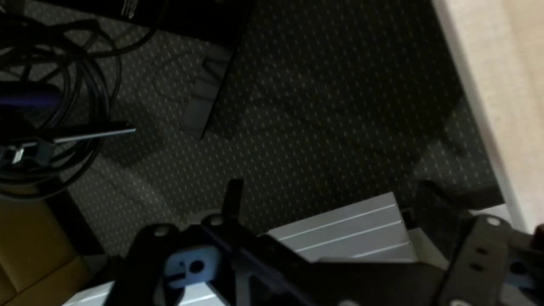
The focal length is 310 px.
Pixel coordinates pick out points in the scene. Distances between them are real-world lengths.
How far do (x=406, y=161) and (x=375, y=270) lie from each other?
0.75m

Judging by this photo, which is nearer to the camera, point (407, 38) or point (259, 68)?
point (407, 38)

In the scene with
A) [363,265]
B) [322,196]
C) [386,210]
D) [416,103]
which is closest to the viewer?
[363,265]

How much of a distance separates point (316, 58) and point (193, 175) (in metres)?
0.51

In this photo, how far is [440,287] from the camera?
0.254 ft

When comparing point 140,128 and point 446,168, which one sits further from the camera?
point 140,128

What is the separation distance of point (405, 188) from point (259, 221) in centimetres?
42.5

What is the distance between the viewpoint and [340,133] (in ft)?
2.66

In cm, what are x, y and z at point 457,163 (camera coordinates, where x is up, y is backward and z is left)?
(-2.2, -75.3, -44.5)

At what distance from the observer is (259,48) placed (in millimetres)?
812

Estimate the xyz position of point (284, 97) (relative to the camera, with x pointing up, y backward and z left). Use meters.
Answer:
(0.152, -0.829, -0.028)

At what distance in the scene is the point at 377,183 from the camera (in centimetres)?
81.9

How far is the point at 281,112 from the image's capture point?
842 millimetres

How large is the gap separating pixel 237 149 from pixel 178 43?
1.116 feet

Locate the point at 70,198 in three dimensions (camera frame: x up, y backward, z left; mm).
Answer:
(-159, -1127, 732)

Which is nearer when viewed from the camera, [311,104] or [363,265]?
[363,265]

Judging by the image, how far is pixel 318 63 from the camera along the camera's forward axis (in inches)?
30.73

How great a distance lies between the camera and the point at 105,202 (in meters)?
1.09

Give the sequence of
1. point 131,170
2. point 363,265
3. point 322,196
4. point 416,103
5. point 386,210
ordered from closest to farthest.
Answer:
point 363,265 → point 386,210 → point 416,103 → point 322,196 → point 131,170

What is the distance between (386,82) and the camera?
74.8 centimetres

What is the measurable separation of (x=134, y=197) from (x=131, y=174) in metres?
0.08

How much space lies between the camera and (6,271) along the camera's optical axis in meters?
0.86

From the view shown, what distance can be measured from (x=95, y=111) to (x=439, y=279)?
0.38m
